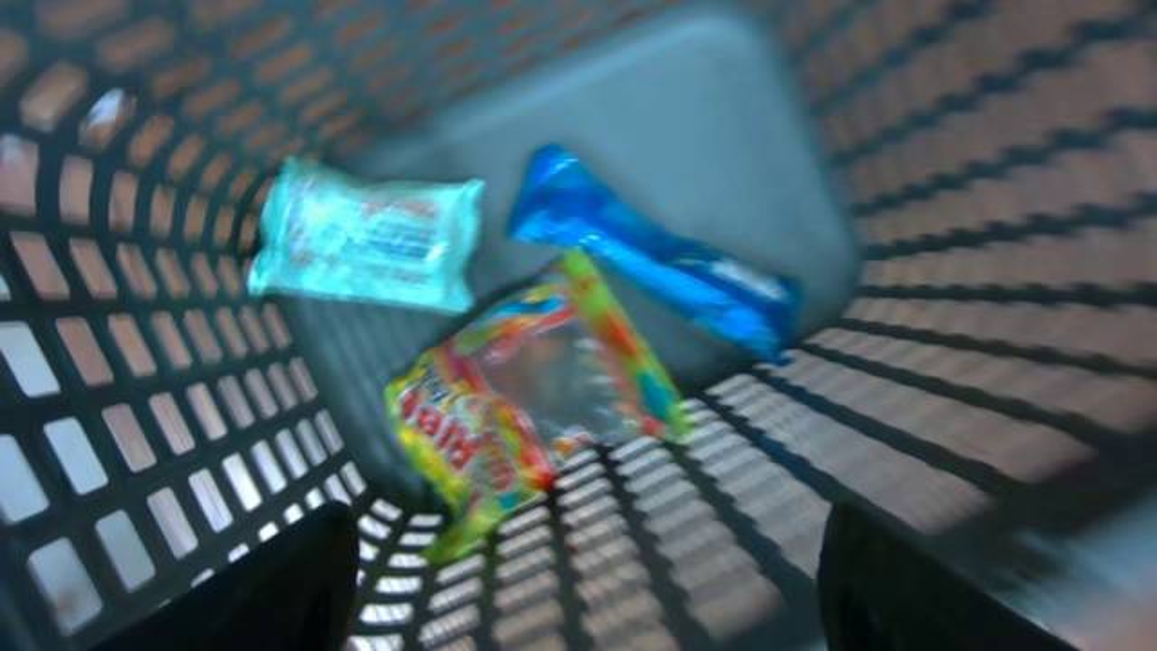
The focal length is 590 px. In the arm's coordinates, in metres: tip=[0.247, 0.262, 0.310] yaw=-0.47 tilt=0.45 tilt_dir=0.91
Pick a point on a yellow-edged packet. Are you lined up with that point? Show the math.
Yellow-edged packet: pixel (525, 391)
Going straight down, the gripper lands at: (538, 378)
Offset right in the image ≈ -0.008 m
Offset up in the image ≈ -0.007 m
Image right, in the arm's axes = (cos(yaw), sin(yaw)) = (cos(-0.47), sin(-0.47)) = (0.892, -0.453)
Image up, in the arm's axes = (-sin(yaw), cos(yaw)) = (0.453, 0.892)
Move = offset right × image right + offset up × image up = -0.008 × (0.892, -0.453) + (-0.007) × (0.453, 0.892) = (-0.010, -0.003) m
Target = tip + move = (0.247, 0.262) + (-0.010, -0.003) = (0.237, 0.259) m
Distance to move = √((-0.010)² + (-0.003)²) = 0.010 m
Lined up (within 0.02 m)? 0.010 < 0.02, so yes
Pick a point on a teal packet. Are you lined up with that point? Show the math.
Teal packet: pixel (364, 230)
Going straight down, the gripper lands at: (538, 378)
Offset right in the image ≈ -0.103 m
Offset up in the image ≈ 0.087 m
Image right, in the arm's axes = (cos(yaw), sin(yaw)) = (cos(-0.47), sin(-0.47)) = (0.892, -0.453)
Image up, in the arm's axes = (-sin(yaw), cos(yaw)) = (0.453, 0.892)
Move = offset right × image right + offset up × image up = -0.103 × (0.892, -0.453) + 0.087 × (0.453, 0.892) = (-0.052, 0.124) m
Target = tip + move = (0.247, 0.262) + (-0.052, 0.124) = (0.195, 0.386) m
Distance to move = √((-0.052)² + 0.124²) = 0.134 m
Lined up (within 0.02 m)? 0.134 ≥ 0.02, so no
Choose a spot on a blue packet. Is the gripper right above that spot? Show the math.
Blue packet: pixel (660, 272)
Going straight down, the gripper lands at: (538, 378)
Offset right in the image ≈ 0.073 m
Offset up in the image ≈ 0.065 m
Image right, in the arm's axes = (cos(yaw), sin(yaw)) = (cos(-0.47), sin(-0.47)) = (0.892, -0.453)
Image up, in the arm's axes = (-sin(yaw), cos(yaw)) = (0.453, 0.892)
Move = offset right × image right + offset up × image up = 0.073 × (0.892, -0.453) + 0.065 × (0.453, 0.892) = (0.095, 0.025) m
Target = tip + move = (0.247, 0.262) + (0.095, 0.025) = (0.342, 0.287) m
Distance to move = √(0.095² + 0.025²) = 0.098 m
Lined up (within 0.02 m)? 0.098 ≥ 0.02, so no
